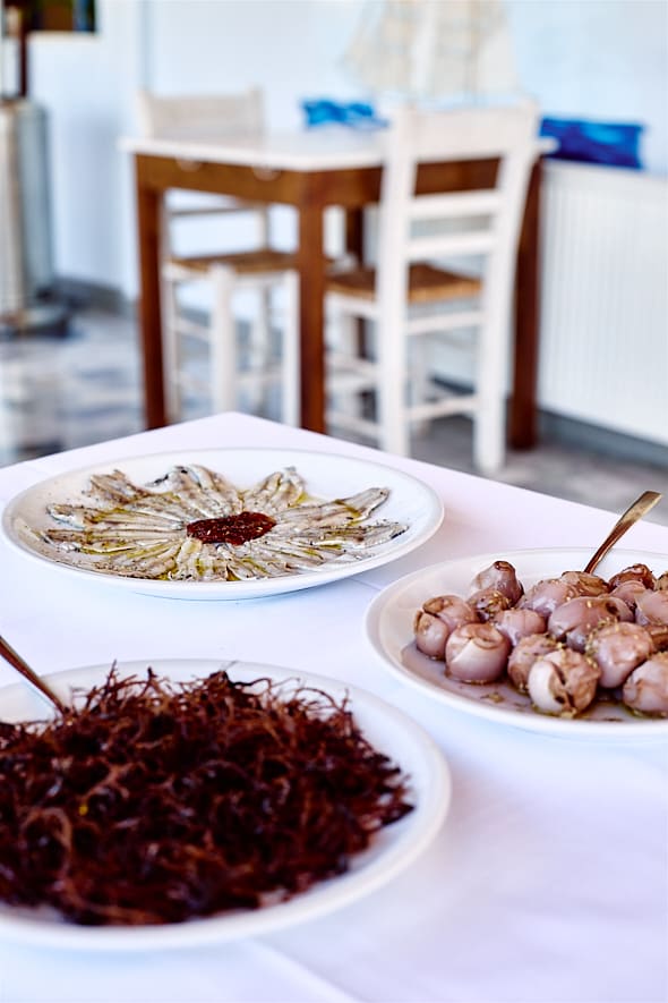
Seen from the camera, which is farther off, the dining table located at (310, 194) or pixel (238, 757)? the dining table located at (310, 194)
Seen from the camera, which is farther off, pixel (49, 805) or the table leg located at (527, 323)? the table leg located at (527, 323)
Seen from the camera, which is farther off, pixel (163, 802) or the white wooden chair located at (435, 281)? the white wooden chair located at (435, 281)
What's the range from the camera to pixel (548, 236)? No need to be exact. about 4.9 m
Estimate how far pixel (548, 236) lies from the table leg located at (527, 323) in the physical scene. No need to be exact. about 0.2 m
